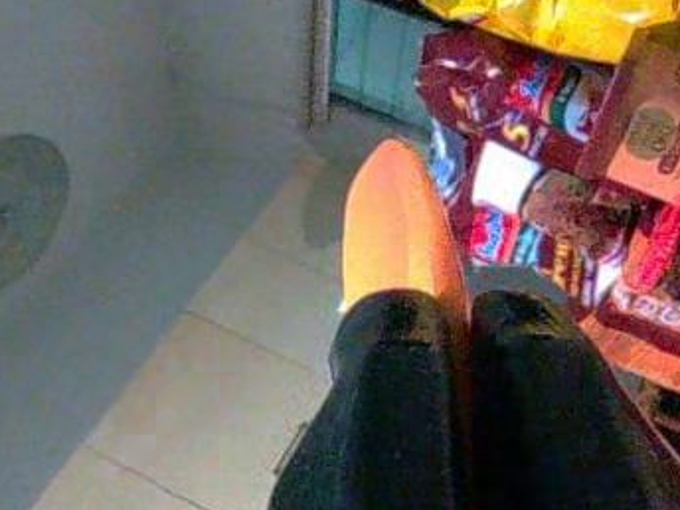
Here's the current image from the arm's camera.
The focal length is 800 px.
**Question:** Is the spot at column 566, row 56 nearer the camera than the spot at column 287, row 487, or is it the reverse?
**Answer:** The spot at column 287, row 487.

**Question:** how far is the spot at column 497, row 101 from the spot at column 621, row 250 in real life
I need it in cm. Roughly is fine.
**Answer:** 12 centimeters.

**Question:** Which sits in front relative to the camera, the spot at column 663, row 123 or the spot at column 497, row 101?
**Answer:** The spot at column 663, row 123.

